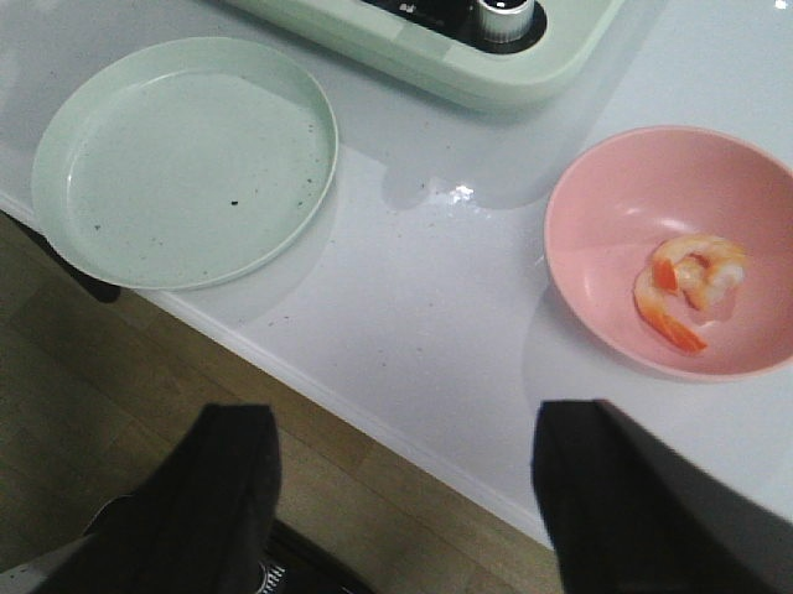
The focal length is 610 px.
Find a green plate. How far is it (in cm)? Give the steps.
Pixel: (186, 163)
Edges: (34, 163), (335, 163)
Span in the image = 335 − 34 = 301 px
Physical span ≈ 18.3 cm
Distance = focal length × physical span / span in the image = 610 × 18.3 / 301 = 37.1 cm
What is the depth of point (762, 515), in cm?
7.6
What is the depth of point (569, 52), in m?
0.34
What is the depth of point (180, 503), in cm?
8.2
